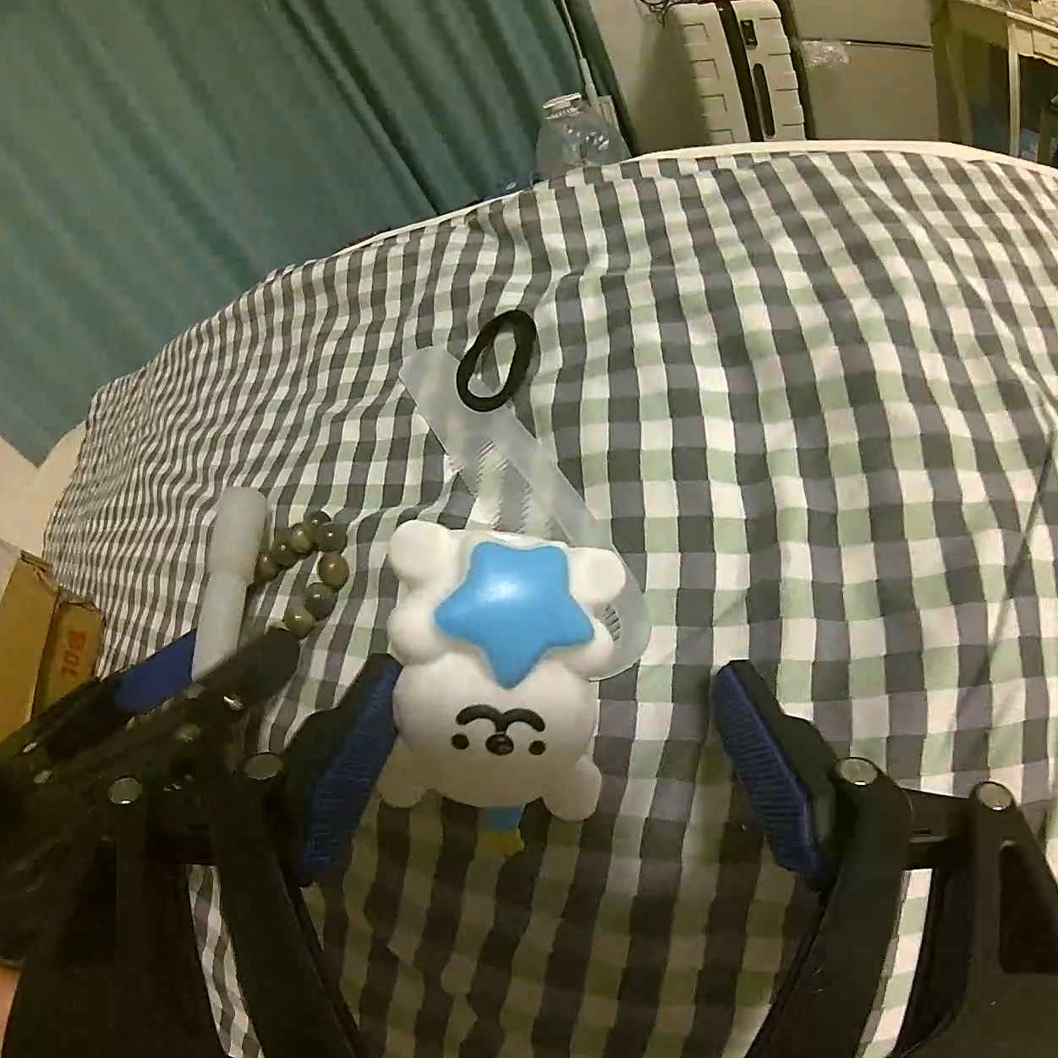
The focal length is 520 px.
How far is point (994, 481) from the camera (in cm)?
10.5
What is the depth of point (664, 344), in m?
0.159
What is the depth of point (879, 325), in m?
0.132
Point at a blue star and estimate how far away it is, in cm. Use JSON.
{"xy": [517, 609], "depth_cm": 9.4}
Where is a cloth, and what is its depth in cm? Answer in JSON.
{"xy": [901, 425], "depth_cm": 12.1}
